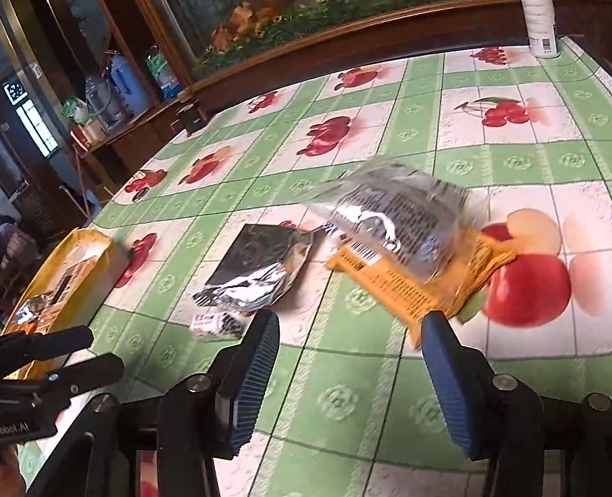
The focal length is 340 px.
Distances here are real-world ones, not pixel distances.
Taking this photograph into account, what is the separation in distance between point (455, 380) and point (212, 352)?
7.55 inches

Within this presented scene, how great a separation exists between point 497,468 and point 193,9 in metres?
1.67

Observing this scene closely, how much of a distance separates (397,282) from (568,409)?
0.422ft

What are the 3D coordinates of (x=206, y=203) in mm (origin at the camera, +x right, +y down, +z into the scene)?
(-121, -53, 399)

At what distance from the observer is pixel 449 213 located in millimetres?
166

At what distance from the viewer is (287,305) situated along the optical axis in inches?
9.15

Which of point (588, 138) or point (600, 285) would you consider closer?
point (600, 285)

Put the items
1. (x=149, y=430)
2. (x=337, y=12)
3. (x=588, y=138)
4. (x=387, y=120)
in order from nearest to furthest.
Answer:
(x=149, y=430), (x=588, y=138), (x=387, y=120), (x=337, y=12)

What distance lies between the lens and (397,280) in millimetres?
185

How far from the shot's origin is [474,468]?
0.12 m

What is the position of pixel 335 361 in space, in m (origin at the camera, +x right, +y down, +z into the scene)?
(0.016, 0.065, 0.189)

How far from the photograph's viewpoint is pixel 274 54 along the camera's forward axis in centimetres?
117.1

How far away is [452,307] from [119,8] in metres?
1.90

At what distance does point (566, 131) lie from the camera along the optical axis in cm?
22.6

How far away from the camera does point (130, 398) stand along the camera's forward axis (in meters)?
0.23

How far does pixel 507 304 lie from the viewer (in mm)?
162

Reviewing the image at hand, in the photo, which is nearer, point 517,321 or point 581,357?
point 581,357

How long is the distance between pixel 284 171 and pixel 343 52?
0.97 metres

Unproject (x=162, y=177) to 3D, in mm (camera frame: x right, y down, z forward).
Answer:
(-254, -119, 553)

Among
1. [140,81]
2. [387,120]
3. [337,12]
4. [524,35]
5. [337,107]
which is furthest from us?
[140,81]

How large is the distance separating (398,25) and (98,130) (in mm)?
1744

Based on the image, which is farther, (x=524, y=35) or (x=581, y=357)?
(x=524, y=35)

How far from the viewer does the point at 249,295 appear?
0.736 ft
